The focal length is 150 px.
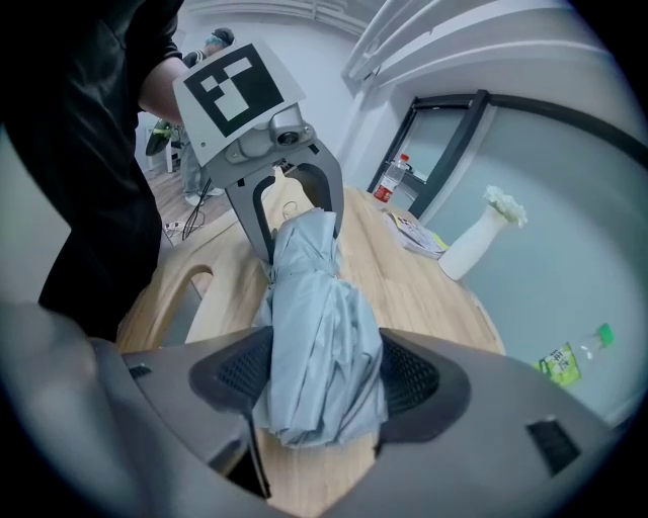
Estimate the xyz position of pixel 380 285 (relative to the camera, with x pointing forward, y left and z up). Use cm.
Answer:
(26.0, -9.8, -5.5)

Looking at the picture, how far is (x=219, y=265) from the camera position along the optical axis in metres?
0.179

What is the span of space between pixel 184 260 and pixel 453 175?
140.3 centimetres

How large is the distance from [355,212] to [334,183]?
33.4 cm

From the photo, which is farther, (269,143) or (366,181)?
(366,181)

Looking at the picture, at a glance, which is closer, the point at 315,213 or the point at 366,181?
the point at 315,213

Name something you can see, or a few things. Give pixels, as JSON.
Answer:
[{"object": "umbrella", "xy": [319, 334]}]

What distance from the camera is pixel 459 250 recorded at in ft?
1.238

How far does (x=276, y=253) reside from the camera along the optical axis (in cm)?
14.6

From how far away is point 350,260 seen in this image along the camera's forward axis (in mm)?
284

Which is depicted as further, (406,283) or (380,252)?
(380,252)

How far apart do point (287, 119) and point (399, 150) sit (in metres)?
1.974

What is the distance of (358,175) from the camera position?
175.0 centimetres

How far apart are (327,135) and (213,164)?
267.2 cm

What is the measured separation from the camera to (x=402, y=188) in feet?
4.405

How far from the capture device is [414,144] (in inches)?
49.17

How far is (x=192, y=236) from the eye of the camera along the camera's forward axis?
0.190 m

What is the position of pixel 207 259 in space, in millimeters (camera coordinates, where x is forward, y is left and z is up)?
(176, 160, -6)
